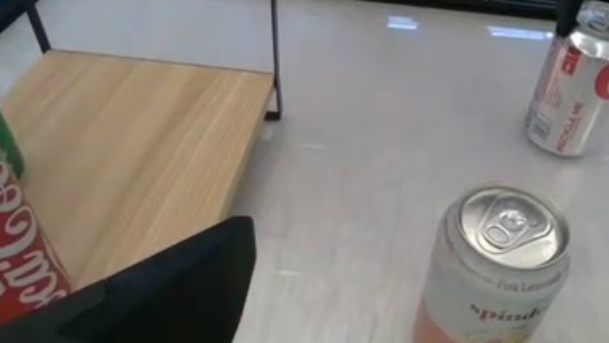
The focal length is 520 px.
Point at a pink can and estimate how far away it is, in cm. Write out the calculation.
Location: (493, 285)
Opposite edges: (427, 275), (548, 305)
Apparent size = sqrt((548 - 427)^2 + (305 - 275)^2) = 125 px
Actual size: about 5.9 cm
Depth = focal length * actual size / apparent size = 520 * 5.9 / 125 = 24.5 cm
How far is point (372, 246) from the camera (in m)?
0.372
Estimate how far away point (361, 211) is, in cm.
39.5
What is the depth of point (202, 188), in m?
0.336
